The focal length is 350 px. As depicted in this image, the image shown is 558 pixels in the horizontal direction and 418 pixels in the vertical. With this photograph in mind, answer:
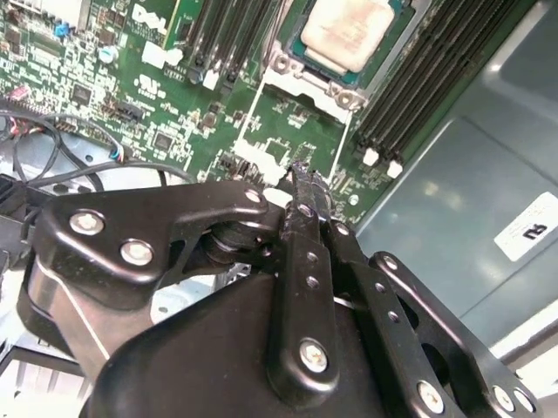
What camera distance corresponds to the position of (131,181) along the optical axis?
0.28 m

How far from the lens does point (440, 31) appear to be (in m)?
0.20

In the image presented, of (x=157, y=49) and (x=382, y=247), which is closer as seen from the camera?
(x=157, y=49)

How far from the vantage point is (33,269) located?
7.0 centimetres

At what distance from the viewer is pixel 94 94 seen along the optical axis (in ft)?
0.74

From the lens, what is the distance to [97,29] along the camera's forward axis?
0.668ft

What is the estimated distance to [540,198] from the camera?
0.494 ft

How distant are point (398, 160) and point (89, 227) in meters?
0.21

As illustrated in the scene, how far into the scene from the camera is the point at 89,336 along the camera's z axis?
6.2cm

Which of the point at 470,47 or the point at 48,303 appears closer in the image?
the point at 48,303

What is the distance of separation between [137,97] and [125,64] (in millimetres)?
20

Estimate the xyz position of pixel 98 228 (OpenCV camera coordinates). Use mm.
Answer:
(-36, 4, 70)

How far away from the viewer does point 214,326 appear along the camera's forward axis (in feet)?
0.22

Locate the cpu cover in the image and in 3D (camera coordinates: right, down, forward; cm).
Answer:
(309,84), at (2.0, -7.6, 21.5)

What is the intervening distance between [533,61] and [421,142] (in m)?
0.08

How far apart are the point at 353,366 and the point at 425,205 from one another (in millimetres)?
169

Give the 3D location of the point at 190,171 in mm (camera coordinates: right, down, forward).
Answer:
(-64, -27, 256)

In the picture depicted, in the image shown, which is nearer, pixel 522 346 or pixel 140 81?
pixel 522 346
